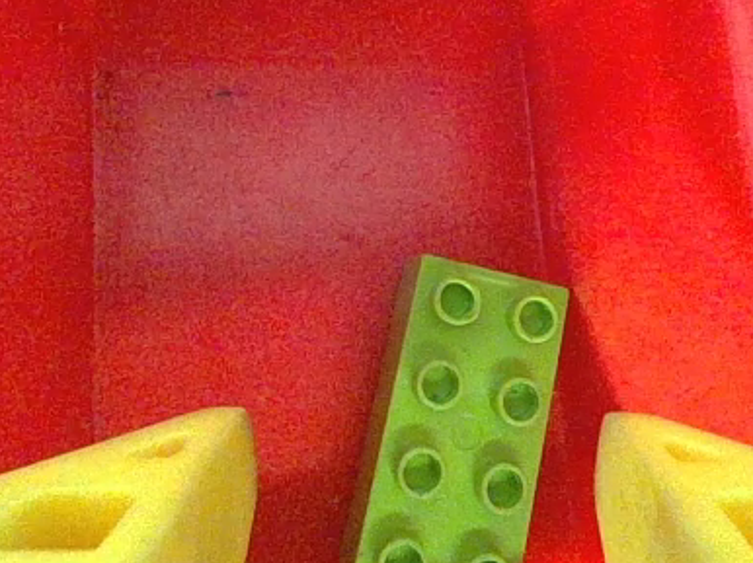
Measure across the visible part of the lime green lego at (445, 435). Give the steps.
Real size ≈ 3.2 cm
Endpoints: (375, 423), (540, 452)
Size in the image = sqrt((540 - 375)^2 + (452 - 423)^2) = 168 px
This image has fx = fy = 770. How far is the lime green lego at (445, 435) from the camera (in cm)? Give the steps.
Depth = focal length * real size / size in the image = 770 * 3.2 / 168 = 14.7 cm
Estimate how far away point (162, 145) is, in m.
0.164
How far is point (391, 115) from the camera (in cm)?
17.5
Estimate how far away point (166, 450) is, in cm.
8.0
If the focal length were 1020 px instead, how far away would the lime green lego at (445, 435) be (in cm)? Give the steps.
Depth = focal length * real size / size in the image = 1020 * 3.2 / 168 = 19.4 cm
